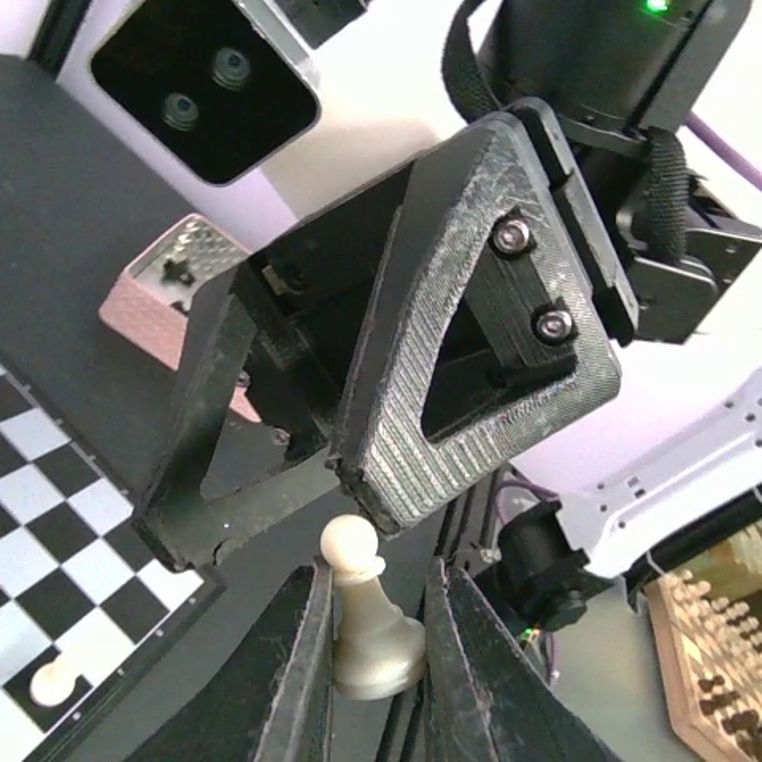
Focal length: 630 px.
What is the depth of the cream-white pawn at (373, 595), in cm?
9.2
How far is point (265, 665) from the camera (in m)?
0.062
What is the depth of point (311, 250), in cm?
15.6
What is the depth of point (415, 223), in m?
0.113
